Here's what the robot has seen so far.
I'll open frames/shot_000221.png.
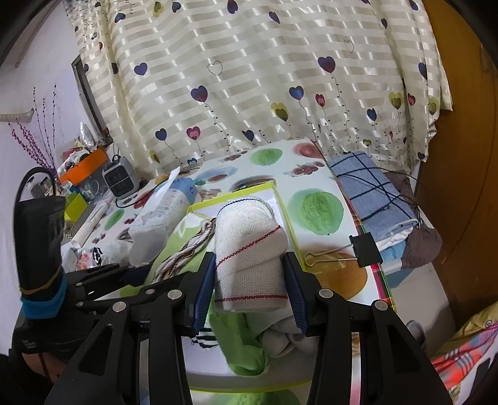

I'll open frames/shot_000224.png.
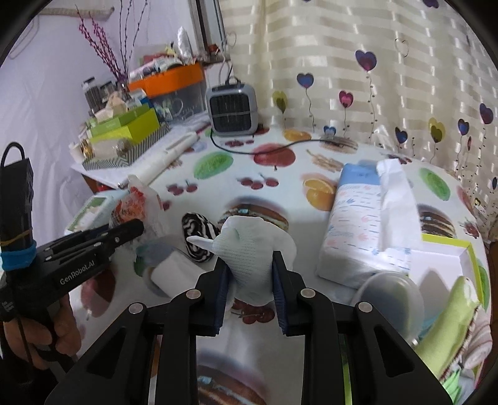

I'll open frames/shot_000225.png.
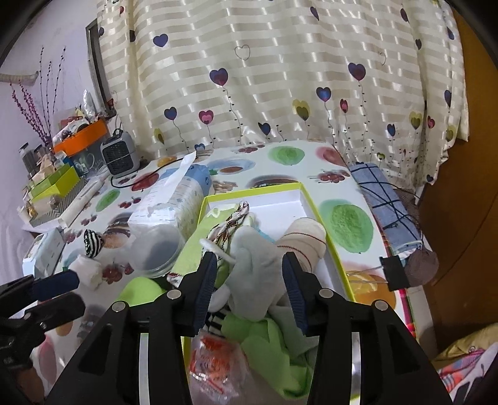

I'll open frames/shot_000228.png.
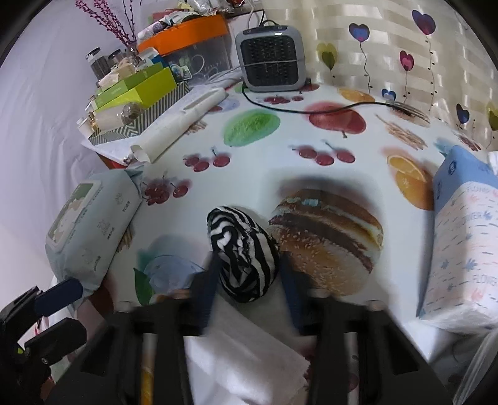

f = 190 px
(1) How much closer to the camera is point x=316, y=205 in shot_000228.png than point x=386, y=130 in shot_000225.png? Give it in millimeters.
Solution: 362 mm.
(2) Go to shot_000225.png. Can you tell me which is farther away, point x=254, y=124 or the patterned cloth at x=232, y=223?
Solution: Point x=254, y=124.
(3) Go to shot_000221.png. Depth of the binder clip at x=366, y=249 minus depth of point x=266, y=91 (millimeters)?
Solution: -349 mm.
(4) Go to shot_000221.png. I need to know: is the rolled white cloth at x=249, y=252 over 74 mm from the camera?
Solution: Yes.
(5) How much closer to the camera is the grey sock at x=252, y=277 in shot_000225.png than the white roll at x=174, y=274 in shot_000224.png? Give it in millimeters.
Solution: 64 mm.
